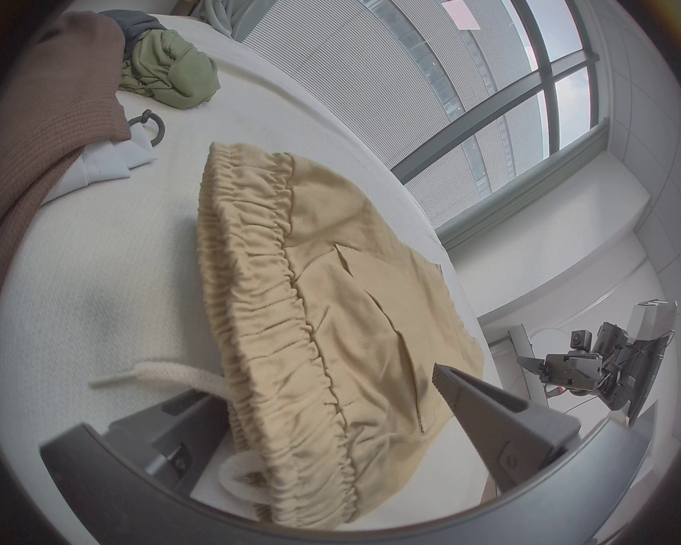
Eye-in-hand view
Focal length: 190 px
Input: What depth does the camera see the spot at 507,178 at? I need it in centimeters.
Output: That's 130.5 centimeters.
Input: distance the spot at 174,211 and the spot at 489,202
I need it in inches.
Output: About 79.7 inches apart.
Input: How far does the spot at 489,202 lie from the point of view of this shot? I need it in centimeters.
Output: Maybe 138.8 centimeters.
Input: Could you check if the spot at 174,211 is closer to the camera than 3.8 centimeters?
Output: No.
